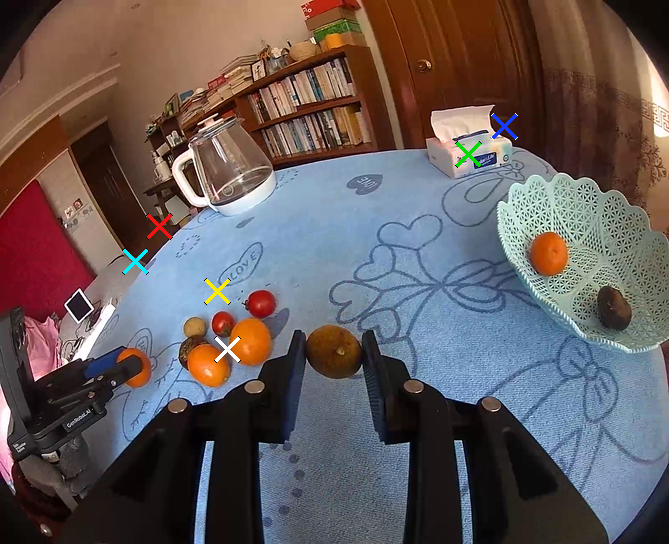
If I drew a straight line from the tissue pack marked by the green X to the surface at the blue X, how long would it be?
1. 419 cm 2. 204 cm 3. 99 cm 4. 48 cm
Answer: 3
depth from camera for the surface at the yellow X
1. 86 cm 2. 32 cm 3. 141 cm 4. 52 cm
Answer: 2
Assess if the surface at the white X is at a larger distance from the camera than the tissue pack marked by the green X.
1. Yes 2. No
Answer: 2
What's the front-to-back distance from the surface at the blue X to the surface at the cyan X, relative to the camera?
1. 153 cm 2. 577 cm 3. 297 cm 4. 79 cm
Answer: 4
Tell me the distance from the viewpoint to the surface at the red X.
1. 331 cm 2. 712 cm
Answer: 1
